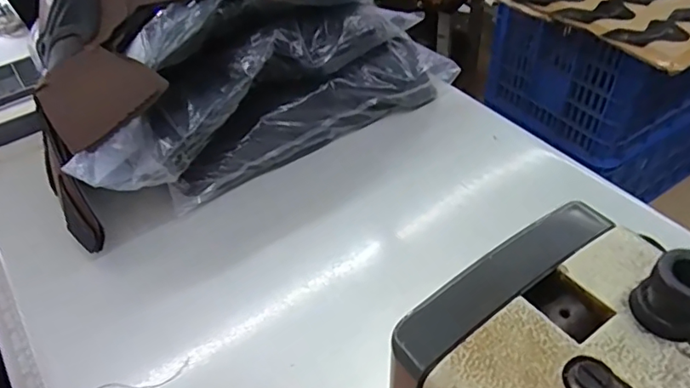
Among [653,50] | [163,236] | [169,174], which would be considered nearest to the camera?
[169,174]

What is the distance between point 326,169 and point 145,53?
198 millimetres

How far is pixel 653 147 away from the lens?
1211 mm

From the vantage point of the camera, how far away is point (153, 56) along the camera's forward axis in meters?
0.434

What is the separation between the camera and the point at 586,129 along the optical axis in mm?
1142

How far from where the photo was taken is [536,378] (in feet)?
0.391

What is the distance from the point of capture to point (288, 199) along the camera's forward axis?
0.501 meters

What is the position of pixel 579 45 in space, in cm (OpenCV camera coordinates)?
(48.9, -30.6, 108.3)

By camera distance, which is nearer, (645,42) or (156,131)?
(156,131)

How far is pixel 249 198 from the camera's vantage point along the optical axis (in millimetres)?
505

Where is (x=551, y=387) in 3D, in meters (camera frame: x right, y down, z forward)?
(0.049, 0.046, 0.118)

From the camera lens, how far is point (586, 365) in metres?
0.120

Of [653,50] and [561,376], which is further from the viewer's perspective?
[653,50]

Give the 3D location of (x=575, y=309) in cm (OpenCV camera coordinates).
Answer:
(6.3, 3.1, 13.6)

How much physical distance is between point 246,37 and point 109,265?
232mm

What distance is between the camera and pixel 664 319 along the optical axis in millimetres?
124

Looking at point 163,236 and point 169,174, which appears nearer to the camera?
point 169,174

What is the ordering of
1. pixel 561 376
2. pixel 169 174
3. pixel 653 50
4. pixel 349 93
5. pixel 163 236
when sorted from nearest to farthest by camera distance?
pixel 561 376 → pixel 169 174 → pixel 163 236 → pixel 349 93 → pixel 653 50

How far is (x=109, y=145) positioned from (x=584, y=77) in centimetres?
100.1

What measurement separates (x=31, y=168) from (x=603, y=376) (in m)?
0.597

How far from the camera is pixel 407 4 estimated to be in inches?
57.30

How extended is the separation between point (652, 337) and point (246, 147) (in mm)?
402

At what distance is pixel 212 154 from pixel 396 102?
0.209 metres
